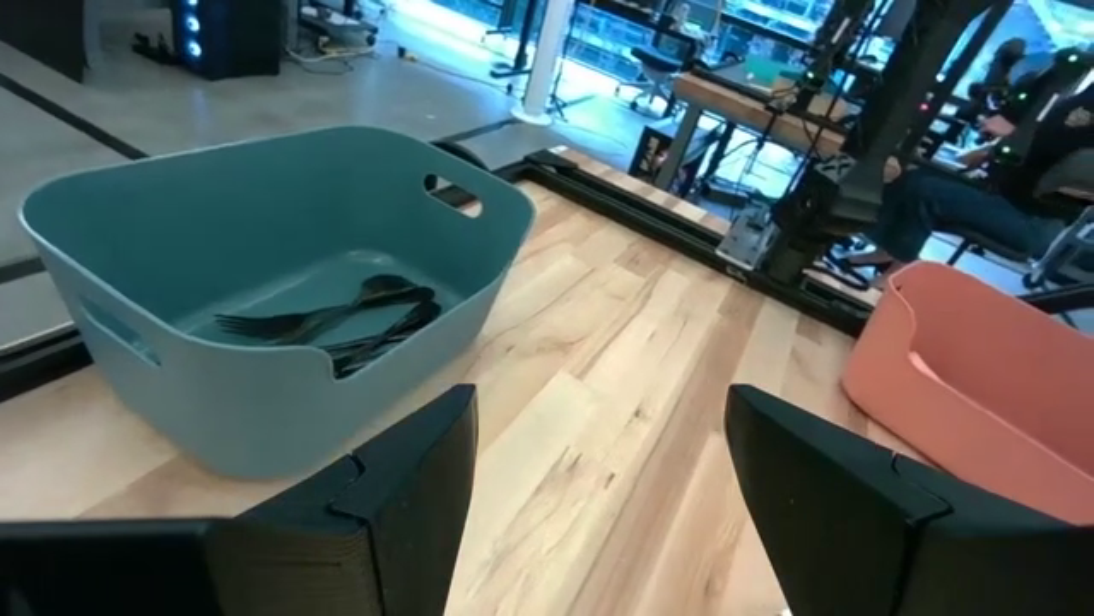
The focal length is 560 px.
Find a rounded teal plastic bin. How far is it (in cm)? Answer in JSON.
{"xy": [248, 228], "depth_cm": 39.7}
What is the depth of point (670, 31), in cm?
352.0
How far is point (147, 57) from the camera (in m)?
2.741
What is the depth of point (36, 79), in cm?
225.1
